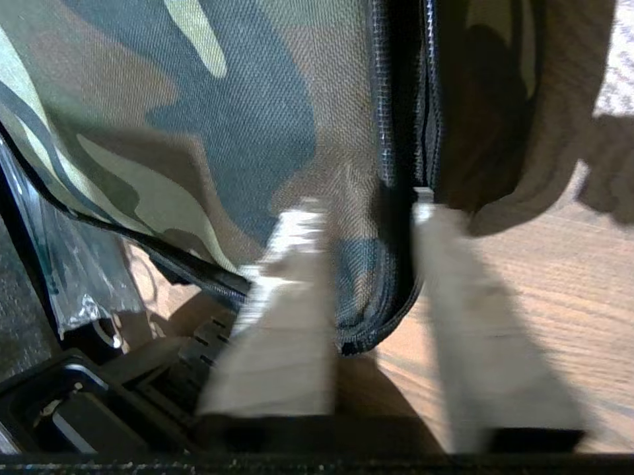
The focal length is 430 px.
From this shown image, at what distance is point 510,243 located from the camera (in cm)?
29.6

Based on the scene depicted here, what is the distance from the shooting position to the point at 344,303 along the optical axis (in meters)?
0.16

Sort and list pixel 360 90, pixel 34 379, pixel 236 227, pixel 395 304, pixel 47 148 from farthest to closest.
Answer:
pixel 34 379 > pixel 47 148 > pixel 236 227 > pixel 395 304 > pixel 360 90

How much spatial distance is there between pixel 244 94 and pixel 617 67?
0.685ft

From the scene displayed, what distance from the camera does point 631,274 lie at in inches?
10.05

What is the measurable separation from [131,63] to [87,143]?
0.08 m

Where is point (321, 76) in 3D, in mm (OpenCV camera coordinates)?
(1, -47, 124)

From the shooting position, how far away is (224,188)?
181 mm

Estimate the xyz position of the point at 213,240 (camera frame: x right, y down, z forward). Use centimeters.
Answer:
(-4.9, 0.2, 20.7)

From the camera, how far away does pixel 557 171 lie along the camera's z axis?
0.26 metres

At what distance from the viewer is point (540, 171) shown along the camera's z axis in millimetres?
267

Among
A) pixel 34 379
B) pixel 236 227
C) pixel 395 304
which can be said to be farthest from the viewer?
pixel 34 379

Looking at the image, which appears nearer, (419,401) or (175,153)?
(175,153)

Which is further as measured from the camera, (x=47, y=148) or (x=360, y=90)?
(x=47, y=148)

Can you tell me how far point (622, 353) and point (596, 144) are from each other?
14.4 centimetres

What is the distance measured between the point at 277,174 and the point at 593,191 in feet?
0.68

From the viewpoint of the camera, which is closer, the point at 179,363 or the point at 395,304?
the point at 395,304

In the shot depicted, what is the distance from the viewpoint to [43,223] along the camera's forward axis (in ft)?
2.20

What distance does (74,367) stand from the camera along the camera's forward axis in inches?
16.27

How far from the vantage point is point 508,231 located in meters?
0.29

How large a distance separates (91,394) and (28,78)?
0.886ft

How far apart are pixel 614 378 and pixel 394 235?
0.845ft

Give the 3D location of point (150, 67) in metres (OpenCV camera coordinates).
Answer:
(-0.065, -0.067, 0.171)
